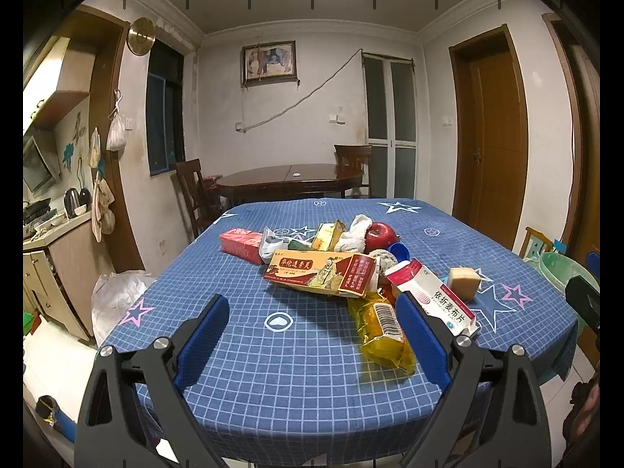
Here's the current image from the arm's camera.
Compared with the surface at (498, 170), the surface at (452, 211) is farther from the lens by 0.65 m.
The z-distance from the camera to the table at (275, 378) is 0.20 m.
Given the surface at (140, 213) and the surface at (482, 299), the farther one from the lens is the surface at (140, 213).
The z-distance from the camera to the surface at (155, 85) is 1.26 m.
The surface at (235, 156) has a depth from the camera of 2.33 m.
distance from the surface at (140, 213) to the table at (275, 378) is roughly 1.69 m
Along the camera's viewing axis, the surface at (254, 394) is 0.18 m out.
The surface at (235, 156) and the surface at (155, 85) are 1.28 m apart.
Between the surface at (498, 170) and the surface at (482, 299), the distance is 2.10 m.
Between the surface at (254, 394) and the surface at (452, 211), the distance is 2.61 m.
